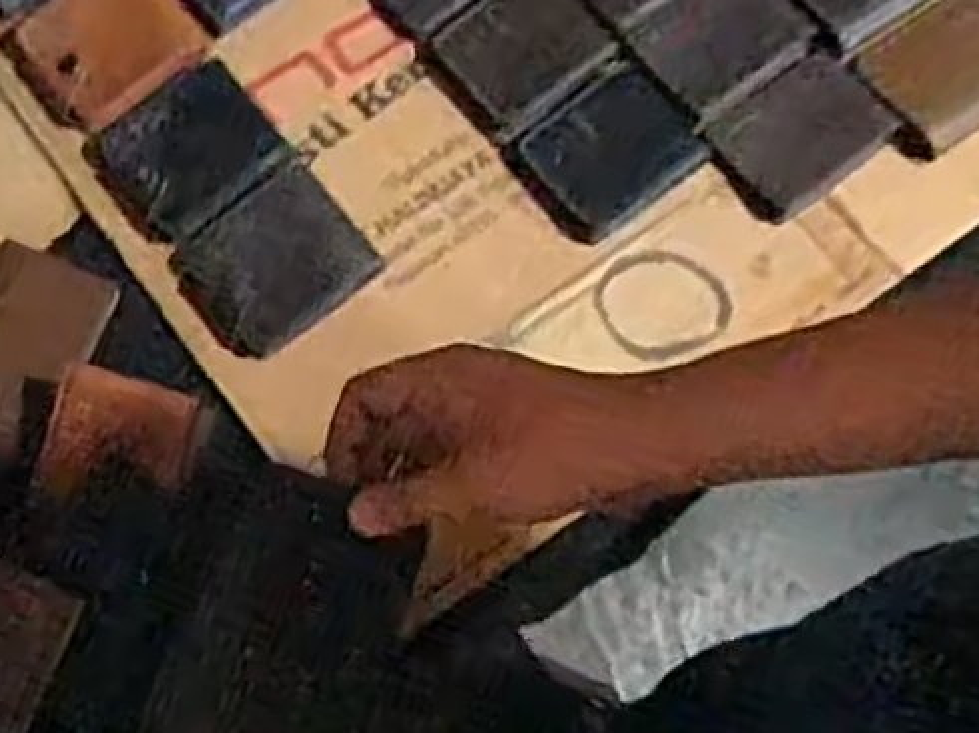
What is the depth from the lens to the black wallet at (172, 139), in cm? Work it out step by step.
Edge pixels: (119, 205), (255, 102)
Actual size parallel to the image plane: about 11.8 cm
Apparent size = sqrt((255 - 119)^2 + (205 - 102)^2) = 171 px
Focal length: about 1270 px
Depth = focal length * actual size / apparent size = 1270 * 11.8 / 171 = 87.6 cm
